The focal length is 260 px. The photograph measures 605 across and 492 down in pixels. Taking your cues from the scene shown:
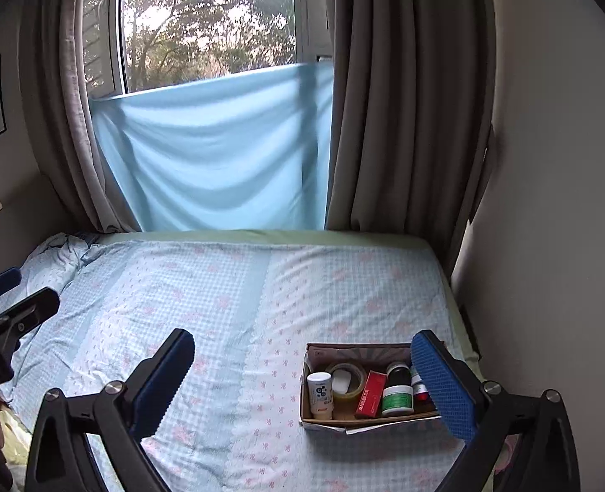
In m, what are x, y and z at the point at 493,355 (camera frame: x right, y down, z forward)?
(0.619, 0.342, 0.608)

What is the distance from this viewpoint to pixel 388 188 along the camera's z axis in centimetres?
88.8

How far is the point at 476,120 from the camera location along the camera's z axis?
0.619m

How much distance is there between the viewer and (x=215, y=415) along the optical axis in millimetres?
469

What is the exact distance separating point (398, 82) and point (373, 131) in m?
0.191

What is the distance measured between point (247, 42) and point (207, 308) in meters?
1.003

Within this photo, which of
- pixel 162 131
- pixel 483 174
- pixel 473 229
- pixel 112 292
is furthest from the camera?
pixel 162 131

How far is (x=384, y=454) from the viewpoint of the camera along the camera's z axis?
37.8 centimetres

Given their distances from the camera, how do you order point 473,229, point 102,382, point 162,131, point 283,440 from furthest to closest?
point 162,131
point 473,229
point 102,382
point 283,440

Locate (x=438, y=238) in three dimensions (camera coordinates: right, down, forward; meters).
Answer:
(0.542, -0.035, 0.927)

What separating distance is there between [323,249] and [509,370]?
0.738m

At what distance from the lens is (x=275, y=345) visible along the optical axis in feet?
2.020

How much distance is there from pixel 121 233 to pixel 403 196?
1266 mm

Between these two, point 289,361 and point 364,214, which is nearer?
point 289,361

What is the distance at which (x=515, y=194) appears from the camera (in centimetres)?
55.6

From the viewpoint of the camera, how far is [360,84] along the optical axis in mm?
651

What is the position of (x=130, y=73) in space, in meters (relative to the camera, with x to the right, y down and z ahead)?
(-0.827, -0.854, 0.832)

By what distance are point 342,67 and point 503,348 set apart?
38.57 inches

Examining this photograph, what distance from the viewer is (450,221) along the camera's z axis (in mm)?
860

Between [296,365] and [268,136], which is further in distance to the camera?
[268,136]

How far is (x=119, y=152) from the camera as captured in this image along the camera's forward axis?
1023mm

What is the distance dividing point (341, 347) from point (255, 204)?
843 millimetres

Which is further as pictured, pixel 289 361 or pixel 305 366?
pixel 289 361
